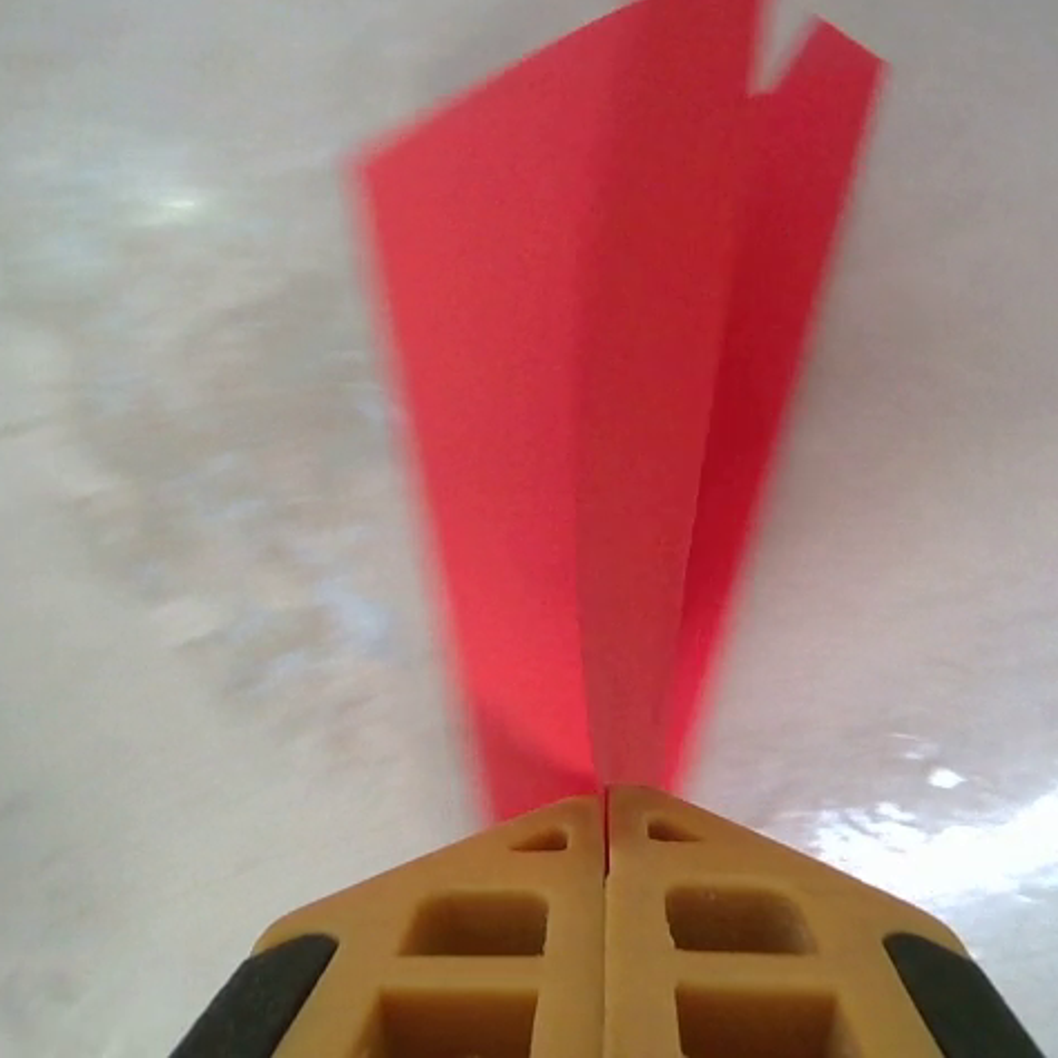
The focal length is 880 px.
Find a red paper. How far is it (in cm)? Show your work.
Position in the image: (603, 231)
Edge pixels: (393, 336), (771, 441)
Size in pixels = √((771 - 393)² + (441 - 336)²) = 392 px
Real size ≈ 7.3 cm
Distance from the camera = focal length × real size / size in pixels = 880 × 7.3 / 392 = 16.4 cm
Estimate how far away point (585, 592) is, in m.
0.16
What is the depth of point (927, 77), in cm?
13.1
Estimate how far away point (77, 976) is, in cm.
21.8
